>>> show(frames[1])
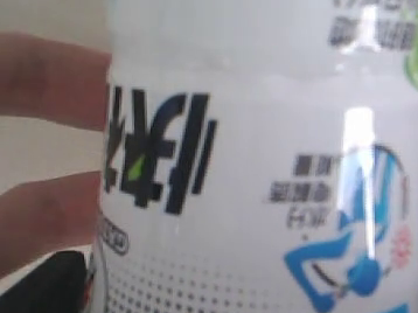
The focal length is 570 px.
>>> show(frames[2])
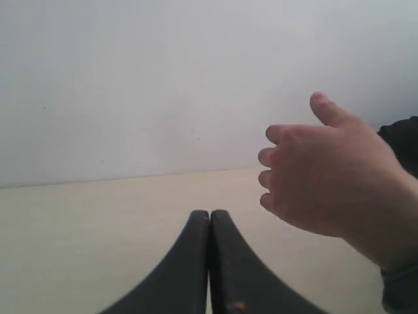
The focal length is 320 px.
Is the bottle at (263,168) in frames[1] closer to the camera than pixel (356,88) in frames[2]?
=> Yes.
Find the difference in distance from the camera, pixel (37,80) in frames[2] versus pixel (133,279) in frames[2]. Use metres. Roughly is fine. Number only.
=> 0.20
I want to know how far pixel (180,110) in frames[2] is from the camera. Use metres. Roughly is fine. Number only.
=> 0.68
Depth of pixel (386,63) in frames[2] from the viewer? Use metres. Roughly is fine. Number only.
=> 0.69
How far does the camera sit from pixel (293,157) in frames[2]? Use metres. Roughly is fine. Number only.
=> 0.24
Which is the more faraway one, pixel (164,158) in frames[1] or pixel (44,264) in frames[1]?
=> pixel (44,264) in frames[1]
